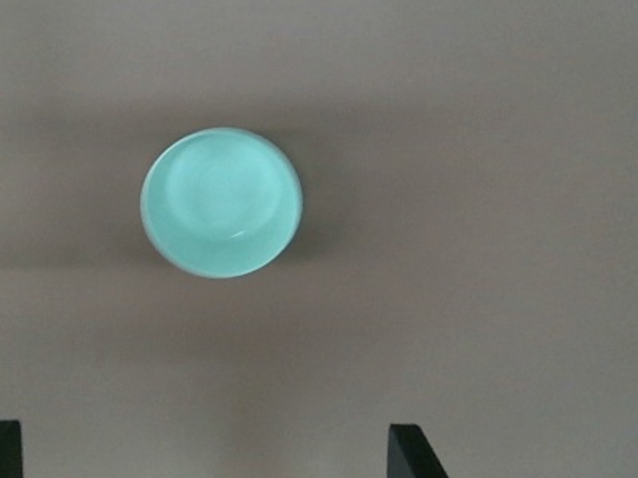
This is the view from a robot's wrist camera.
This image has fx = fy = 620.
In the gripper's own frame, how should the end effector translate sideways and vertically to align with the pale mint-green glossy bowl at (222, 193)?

1.1 cm left; 3.6 cm up.

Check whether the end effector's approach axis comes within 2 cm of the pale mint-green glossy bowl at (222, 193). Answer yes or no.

No.

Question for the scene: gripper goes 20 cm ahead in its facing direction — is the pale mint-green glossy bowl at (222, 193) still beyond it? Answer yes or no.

Yes.

